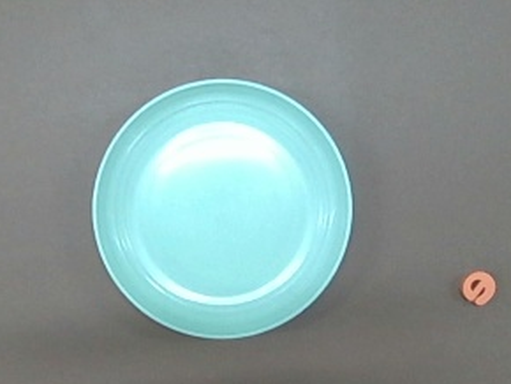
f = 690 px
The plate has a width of 0.20 m.
